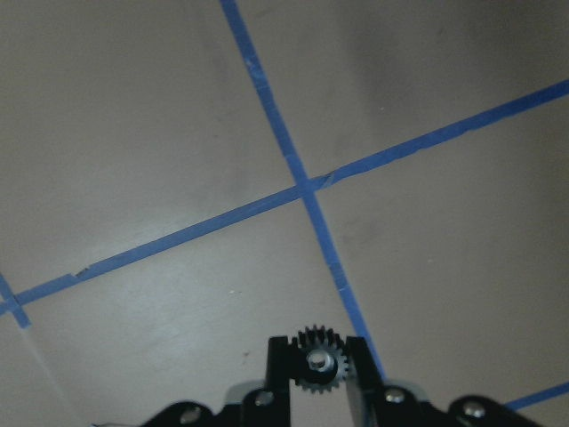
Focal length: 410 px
Range to the spot at pixel (347, 222)?
(A) 31.0 centimeters
(B) 55.9 centimeters
A

What depth does the camera see the spot at pixel (498, 372) at?
(A) 17.4 centimeters
(B) 34.3 centimeters
(C) 67.3 centimeters
B

Estimate how far the spot at pixel (368, 351) lies from the spot at pixel (498, 372) in the physical scene.
(A) 13.2 centimeters
(B) 54.3 centimeters
(C) 6.5 centimeters
(D) 26.7 centimeters
D

the spot at pixel (545, 348) further from lens than the spot at pixel (403, 45)
(A) No
(B) Yes
B

Taking 40 centimeters as the threshold, is the spot at pixel (92, 252) beyond it from the camera?
(A) Yes
(B) No
B

Tell me the distance from the viewpoint to the spot at pixel (368, 351).
(A) 13.8 centimeters
(B) 23.2 centimeters
(C) 39.1 centimeters
(D) 8.2 centimeters
A

From where this photo was taken, how far away is the spot at pixel (44, 234)?
(A) 30.9 centimeters
(B) 61.2 centimeters
A

Estimate, in the real 3D scene, the distance from the spot at pixel (545, 348) to the spot at pixel (403, 45).
(A) 13.3 centimeters
(B) 6.6 centimeters
(C) 3.3 centimeters
(D) 26.8 centimeters
D

